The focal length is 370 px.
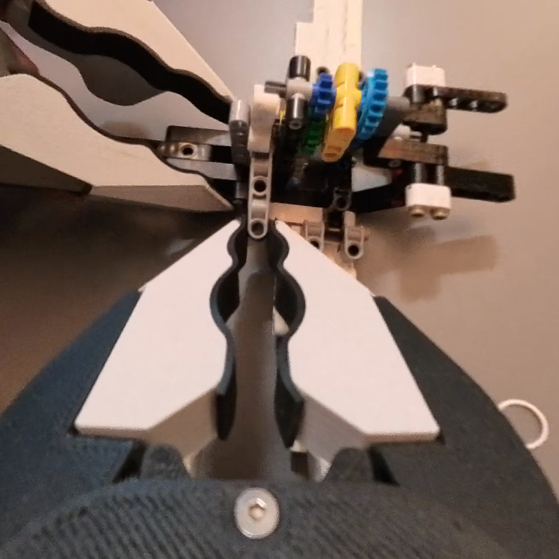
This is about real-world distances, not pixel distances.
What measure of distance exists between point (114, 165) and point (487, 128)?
0.159 meters

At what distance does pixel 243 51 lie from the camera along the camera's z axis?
0.639 feet

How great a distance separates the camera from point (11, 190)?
19.9 cm

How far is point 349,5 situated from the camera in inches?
6.62

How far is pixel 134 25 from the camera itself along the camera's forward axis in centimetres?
12.8

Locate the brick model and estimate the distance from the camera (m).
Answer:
[339, 123], 0.114 m

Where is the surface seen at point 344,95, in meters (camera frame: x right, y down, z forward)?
(0.020, -0.058, 0.115)

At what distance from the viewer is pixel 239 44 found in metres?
0.196

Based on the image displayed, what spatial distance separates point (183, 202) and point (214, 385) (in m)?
0.099

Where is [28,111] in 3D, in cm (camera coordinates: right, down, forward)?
(-8.0, -5.3, 11.0)

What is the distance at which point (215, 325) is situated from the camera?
8.5cm

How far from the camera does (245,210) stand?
17.8 centimetres

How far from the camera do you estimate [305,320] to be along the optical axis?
0.088 meters

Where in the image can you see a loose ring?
(527, 421)

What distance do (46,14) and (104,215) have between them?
94mm
